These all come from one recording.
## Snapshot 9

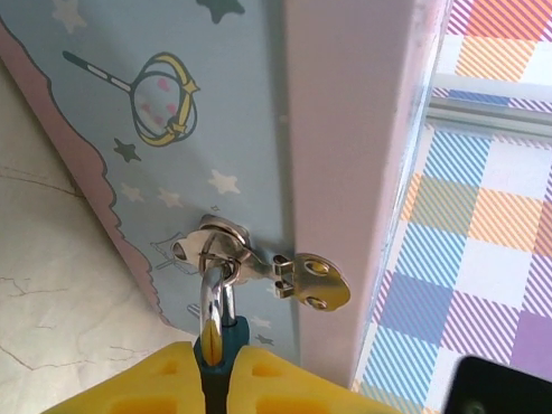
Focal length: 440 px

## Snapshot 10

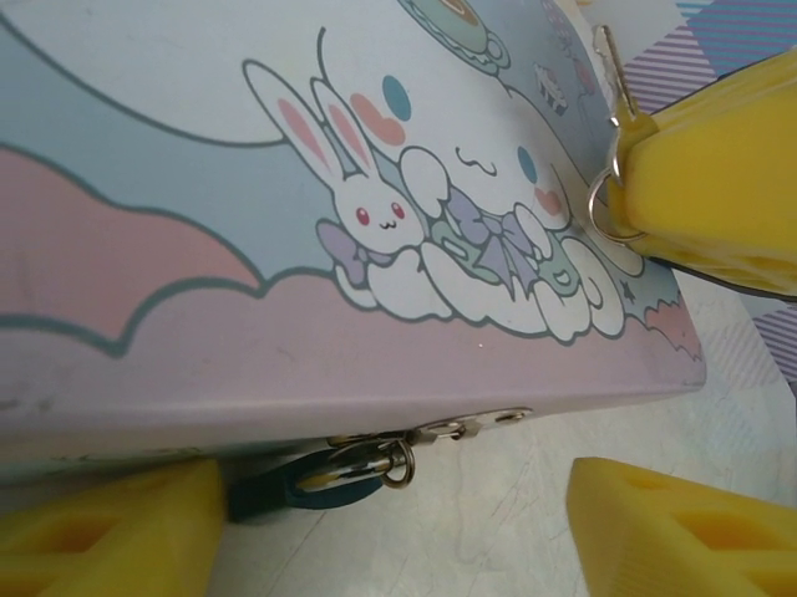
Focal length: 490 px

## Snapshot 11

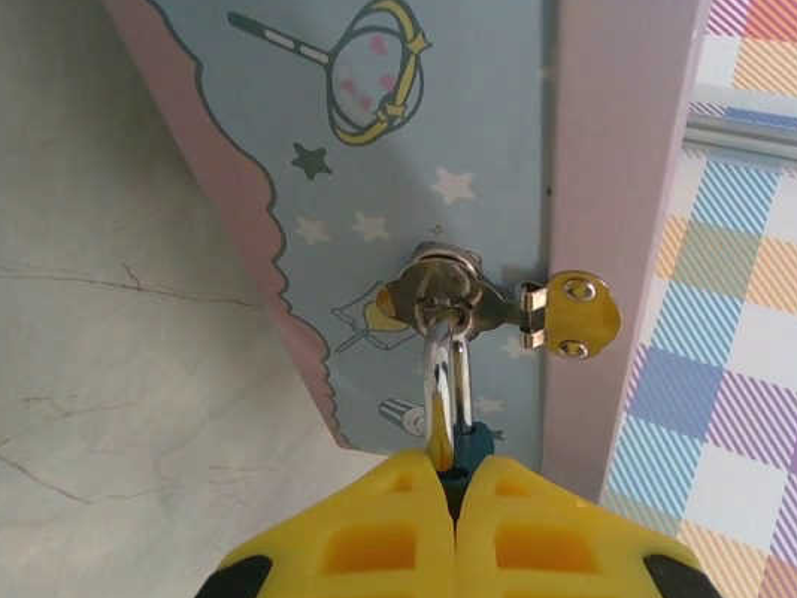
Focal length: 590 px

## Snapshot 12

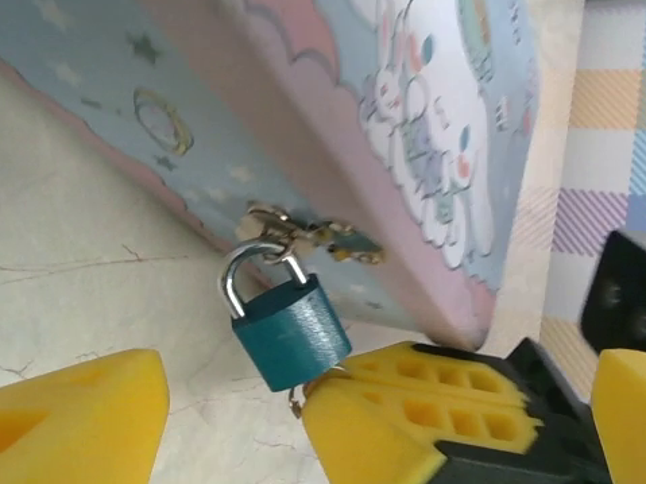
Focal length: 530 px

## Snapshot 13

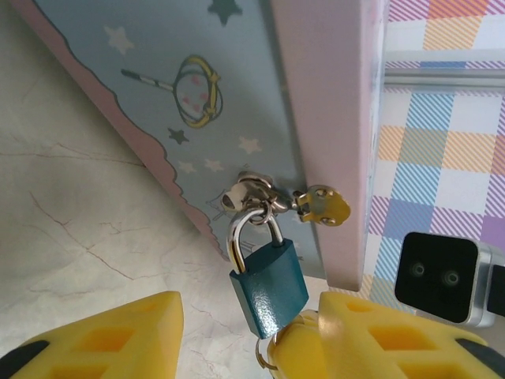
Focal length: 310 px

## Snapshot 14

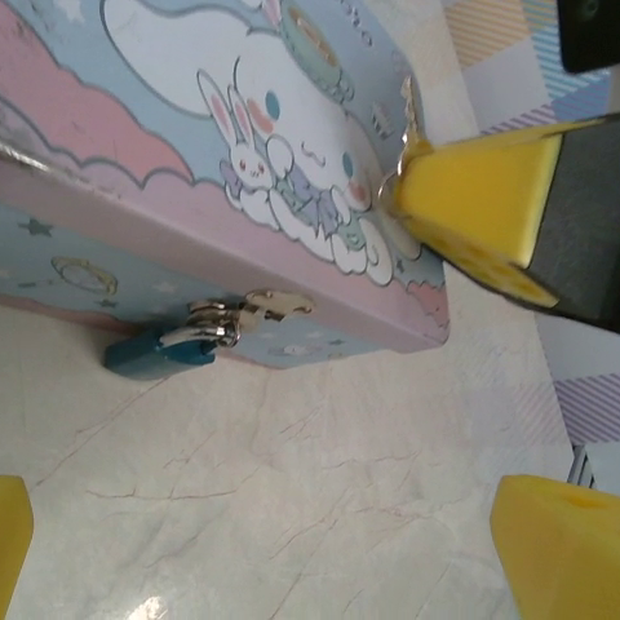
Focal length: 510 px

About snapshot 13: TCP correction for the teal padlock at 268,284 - Right: 6 mm and up: 0 mm.
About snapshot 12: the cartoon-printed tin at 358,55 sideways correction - Left: 4 mm.
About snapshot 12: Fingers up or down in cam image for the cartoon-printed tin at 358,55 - Up.
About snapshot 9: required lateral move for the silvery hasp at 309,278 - Right.
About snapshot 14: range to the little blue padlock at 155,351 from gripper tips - 66 mm.
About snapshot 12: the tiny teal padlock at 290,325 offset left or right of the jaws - Left: 22 mm.
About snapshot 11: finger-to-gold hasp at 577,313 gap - 35 mm.
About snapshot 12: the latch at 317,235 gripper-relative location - Left: 15 mm, up: 4 mm and forward: 41 mm.
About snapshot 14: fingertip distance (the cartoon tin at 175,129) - 73 mm.
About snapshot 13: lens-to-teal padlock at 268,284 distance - 102 mm.
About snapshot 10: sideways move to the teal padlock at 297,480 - Left: 18 mm.
